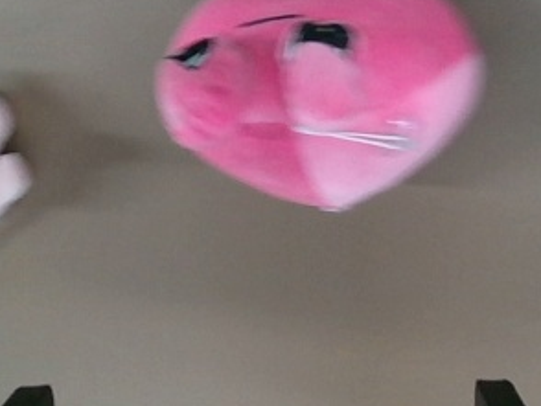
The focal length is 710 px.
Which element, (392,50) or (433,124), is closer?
(392,50)

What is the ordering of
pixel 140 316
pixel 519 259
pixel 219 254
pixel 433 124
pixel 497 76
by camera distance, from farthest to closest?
pixel 140 316 > pixel 219 254 > pixel 519 259 > pixel 497 76 > pixel 433 124

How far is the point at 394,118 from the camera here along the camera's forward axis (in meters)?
0.359

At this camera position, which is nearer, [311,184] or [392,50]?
[392,50]

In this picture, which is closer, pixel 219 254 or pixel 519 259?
pixel 519 259

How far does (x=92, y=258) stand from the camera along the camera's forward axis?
25.40 inches

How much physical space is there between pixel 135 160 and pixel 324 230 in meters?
0.167

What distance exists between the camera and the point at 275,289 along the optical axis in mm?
593

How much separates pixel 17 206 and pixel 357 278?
313mm

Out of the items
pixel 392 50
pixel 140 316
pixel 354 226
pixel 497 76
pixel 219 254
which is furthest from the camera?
pixel 140 316

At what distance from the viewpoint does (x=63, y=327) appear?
0.689 meters

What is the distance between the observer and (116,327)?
0.667 metres

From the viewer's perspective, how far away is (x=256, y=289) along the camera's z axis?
599mm

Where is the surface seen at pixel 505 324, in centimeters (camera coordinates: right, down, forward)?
(17.7, 9.1, 53.5)

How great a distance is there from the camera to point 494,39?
45.8 centimetres

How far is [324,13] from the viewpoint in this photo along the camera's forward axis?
0.341 m

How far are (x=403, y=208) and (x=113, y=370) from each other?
1.080ft

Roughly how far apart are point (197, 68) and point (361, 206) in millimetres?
244

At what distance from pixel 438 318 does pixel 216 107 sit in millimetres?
301

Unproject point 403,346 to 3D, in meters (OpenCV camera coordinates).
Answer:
(0.106, 0.113, 0.572)

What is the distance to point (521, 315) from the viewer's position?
52.7cm

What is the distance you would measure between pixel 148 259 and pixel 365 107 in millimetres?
334

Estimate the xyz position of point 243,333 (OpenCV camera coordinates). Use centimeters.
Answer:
(-2.2, 11.0, 62.0)
